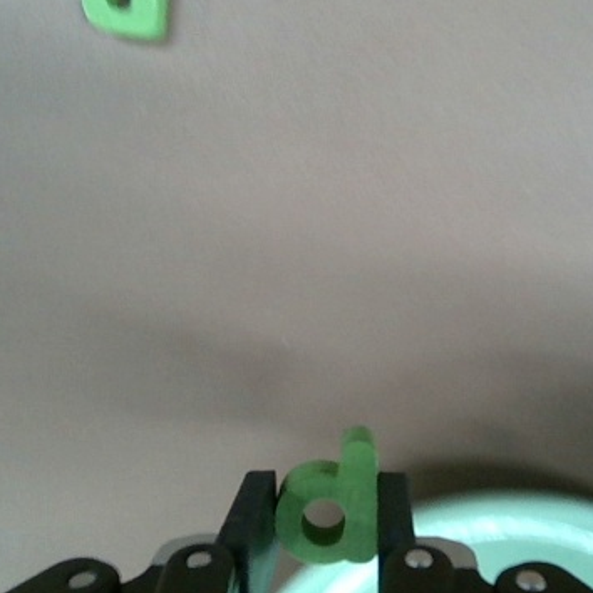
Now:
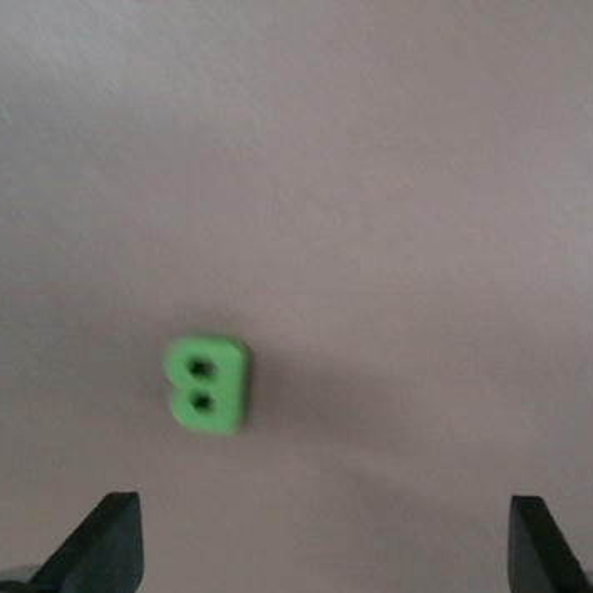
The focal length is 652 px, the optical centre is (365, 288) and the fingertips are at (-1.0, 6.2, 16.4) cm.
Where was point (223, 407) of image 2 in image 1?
[143, 5]
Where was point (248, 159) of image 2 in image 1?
out of view
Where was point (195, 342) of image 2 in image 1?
out of view
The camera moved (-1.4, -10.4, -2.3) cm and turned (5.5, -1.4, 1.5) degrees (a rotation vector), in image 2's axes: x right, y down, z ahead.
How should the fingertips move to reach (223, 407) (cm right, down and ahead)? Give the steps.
Same point in image 1: (143, 5)
Lens distortion: small
Without the rotation = (143, 5) rotated by (-5.5, 1.4, -1.5) degrees = (162, 84)
Disparity in y = 84 - 407 = -323 px
Pixels from centre = 84 - 288 = -204 px
Depth = (focal length · move down - pixels from centre · move ahead) / disparity = (652 · (-10.4) - (-204) · (-2.3)) / (-323) = (-6780.8 - 469.2) / (-323) = -7250 / (-323) = 22.4 cm
Right of the camera = (x - centre x) · depth / focal length = (223 - 365) · 22.4 / 652 = -4.9 cm
Down from the camera = (y - centre y) · depth / focal length = (407 - 288) · 22.4 / 652 = 4.1 cm
Offset = (right, down, depth) - fingertips = (-4.9, 4.1, 22.4) - (-1.0, 6.2, 16.4) = (-3.9, -2.1, 6.0) cm
Between the fingers? no
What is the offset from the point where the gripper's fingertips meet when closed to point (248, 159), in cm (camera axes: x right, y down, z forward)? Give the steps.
Same point in image 1: out of view, so can't triangulate
Depth ≈ 21.4 cm
Right of the camera = (x - centre x) · depth / focal length = (248 - 365) · 21.4 / 652 = -3.8 cm
Down from the camera = (y - centre y) · depth / focal length = (159 - 288) · 21.4 / 652 = -4.2 cm
Offset = (right, down, depth) - fingertips = (-3.8, -4.2, 21.4) - (-1.0, 6.2, 16.4) = (-2.8, -10.4, 5.0) cm
Between the fingers? no
